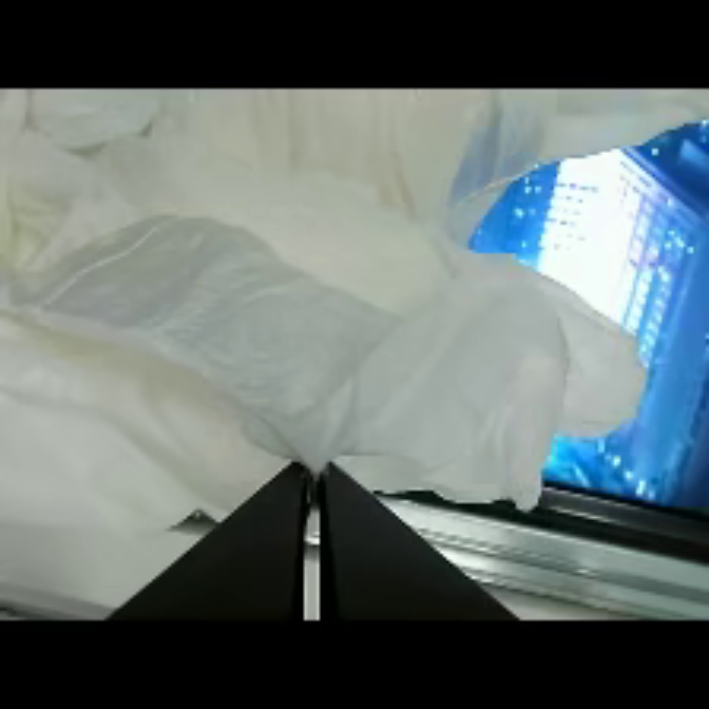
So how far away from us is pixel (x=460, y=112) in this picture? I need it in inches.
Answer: Looks like 12.8 inches.
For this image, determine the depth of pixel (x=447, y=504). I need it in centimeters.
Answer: Pixel (x=447, y=504) sits about 40.1 centimeters away.
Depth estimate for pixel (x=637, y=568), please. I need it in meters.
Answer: The depth is 0.397 meters.
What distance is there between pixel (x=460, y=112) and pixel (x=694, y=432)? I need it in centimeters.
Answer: Close to 19.9 centimeters.
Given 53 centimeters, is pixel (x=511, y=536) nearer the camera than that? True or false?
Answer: True.
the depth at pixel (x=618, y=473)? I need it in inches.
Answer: Approximately 15.1 inches.
